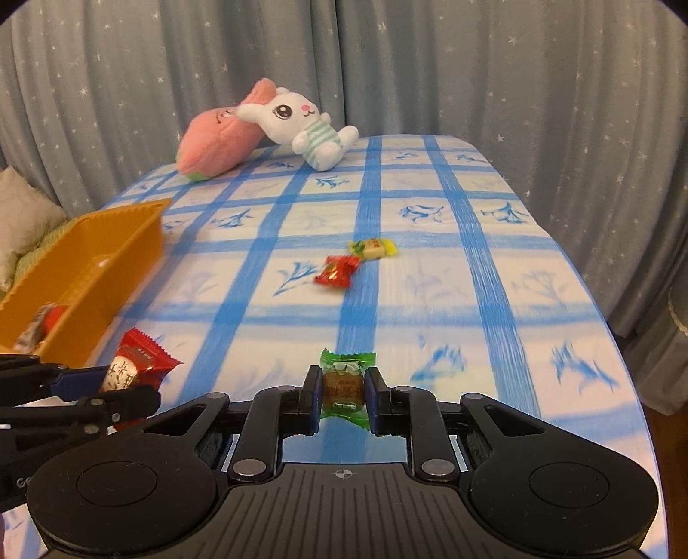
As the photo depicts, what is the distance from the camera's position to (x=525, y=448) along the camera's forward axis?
5.7 centimetres

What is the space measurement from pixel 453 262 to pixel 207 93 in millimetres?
756

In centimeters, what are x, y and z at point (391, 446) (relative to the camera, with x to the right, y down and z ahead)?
(3.0, 9.1, 18.0)

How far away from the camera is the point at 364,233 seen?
13.86 inches

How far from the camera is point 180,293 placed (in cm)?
31.1

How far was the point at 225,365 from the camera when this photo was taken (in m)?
0.238

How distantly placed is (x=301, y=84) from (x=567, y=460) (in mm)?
753

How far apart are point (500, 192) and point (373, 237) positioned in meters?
0.219

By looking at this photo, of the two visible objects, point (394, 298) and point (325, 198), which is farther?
point (325, 198)

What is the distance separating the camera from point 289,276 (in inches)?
12.28

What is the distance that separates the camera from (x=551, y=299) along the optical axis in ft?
0.827

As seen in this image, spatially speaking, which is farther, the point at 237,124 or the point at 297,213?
the point at 237,124

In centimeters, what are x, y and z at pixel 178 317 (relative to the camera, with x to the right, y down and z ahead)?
(-15.9, 2.0, 28.3)

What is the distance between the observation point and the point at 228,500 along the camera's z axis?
0.151 ft

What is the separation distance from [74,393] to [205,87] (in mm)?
799

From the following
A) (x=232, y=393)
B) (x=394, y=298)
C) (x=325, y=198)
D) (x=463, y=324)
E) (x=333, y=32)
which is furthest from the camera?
(x=333, y=32)

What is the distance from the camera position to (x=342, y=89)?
0.633m

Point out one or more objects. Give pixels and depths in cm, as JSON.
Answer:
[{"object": "green-wrapped candy", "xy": [344, 385], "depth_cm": 13.0}, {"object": "small red candy", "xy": [336, 270], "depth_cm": 29.1}, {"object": "table", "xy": [430, 275], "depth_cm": 29.3}, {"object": "white rabbit plush", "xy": [301, 125], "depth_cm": 45.8}, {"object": "pink plush", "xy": [219, 142], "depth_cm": 49.5}]
